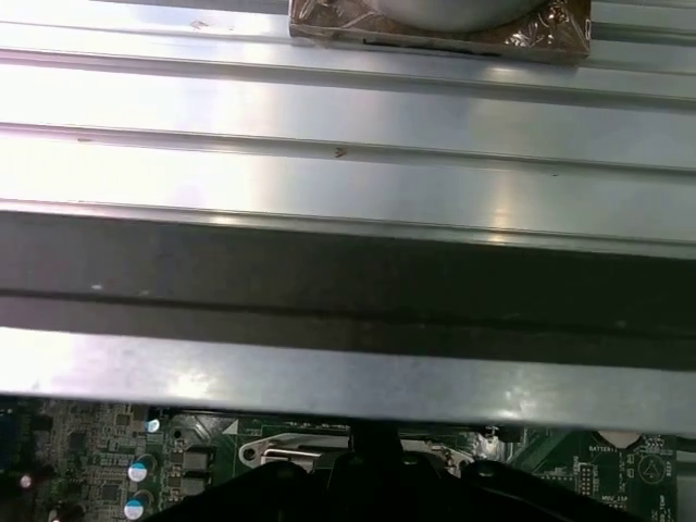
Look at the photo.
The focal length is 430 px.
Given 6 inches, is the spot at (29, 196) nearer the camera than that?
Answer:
No
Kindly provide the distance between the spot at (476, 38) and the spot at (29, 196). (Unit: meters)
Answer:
0.245 meters
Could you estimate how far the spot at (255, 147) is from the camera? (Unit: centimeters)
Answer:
22.6 centimeters
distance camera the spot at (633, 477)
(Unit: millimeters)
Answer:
190 millimeters
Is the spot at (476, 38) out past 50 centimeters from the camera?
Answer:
No
